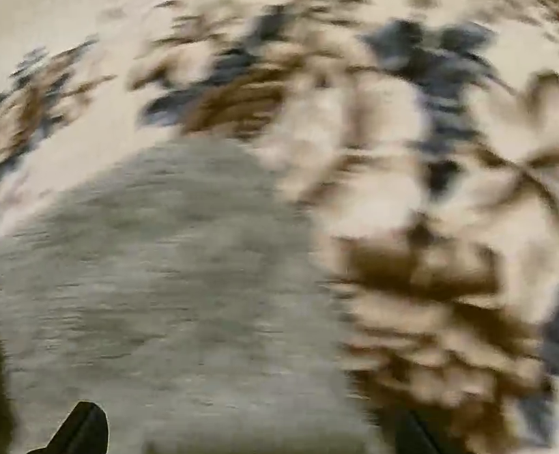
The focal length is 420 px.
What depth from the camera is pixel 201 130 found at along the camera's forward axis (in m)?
0.32

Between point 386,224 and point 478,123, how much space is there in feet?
0.34

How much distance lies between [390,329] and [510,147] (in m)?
0.15

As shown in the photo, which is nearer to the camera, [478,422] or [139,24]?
[478,422]

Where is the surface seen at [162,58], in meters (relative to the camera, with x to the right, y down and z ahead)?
(-0.106, -0.163, 0.366)

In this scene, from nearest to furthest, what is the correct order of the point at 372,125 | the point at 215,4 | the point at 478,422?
the point at 478,422, the point at 372,125, the point at 215,4

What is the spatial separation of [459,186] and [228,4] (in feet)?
0.91

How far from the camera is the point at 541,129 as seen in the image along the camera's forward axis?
25.7 cm

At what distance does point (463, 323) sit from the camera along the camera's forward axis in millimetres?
226

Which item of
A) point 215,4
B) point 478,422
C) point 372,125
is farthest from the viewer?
point 215,4

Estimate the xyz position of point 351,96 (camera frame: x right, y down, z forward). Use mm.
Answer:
(53, -97, 297)

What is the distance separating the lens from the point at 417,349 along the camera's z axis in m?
0.23

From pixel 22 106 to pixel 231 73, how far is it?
0.25 meters

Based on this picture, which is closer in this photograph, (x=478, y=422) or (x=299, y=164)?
(x=478, y=422)

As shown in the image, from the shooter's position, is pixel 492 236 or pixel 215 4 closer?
pixel 492 236

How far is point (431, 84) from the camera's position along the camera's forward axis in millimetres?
287

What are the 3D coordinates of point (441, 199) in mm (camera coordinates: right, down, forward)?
(104, -20, 255)

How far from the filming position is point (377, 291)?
24.4cm

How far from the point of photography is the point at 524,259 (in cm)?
23.1

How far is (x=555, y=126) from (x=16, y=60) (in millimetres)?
589

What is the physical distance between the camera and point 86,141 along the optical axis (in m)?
0.35

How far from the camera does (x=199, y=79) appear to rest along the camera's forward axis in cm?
34.3

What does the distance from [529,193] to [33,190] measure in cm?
40.4
